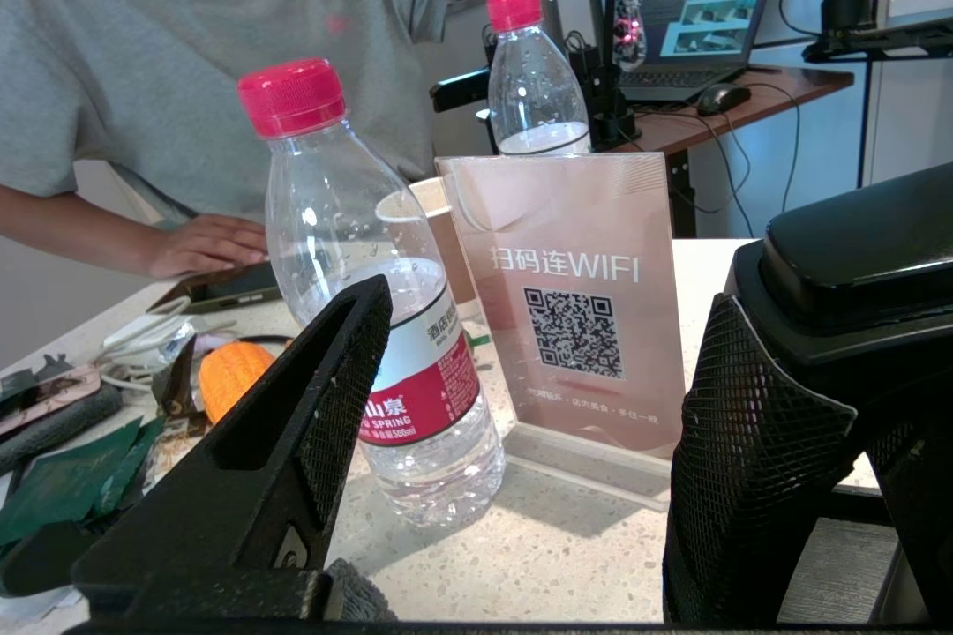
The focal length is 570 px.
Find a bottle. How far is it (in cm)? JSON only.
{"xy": [346, 219], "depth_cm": 20.4}
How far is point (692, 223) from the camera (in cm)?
135.8
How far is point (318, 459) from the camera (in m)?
0.078
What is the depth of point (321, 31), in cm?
69.1
